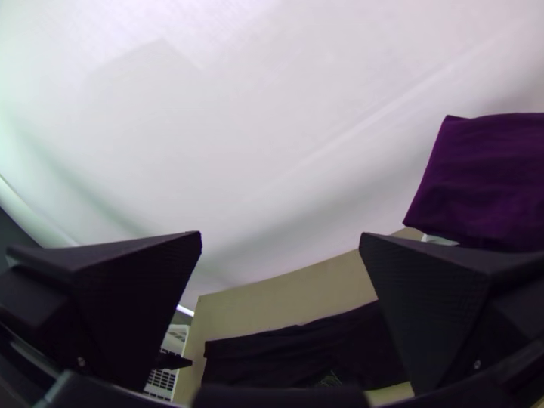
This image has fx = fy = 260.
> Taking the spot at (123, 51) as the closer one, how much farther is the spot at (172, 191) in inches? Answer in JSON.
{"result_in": 9.9}
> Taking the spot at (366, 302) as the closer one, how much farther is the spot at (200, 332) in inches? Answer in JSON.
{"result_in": 14.0}
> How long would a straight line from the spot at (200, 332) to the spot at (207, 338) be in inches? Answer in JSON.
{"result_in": 2.5}
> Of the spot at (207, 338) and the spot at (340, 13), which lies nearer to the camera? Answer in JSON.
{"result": "spot at (340, 13)"}
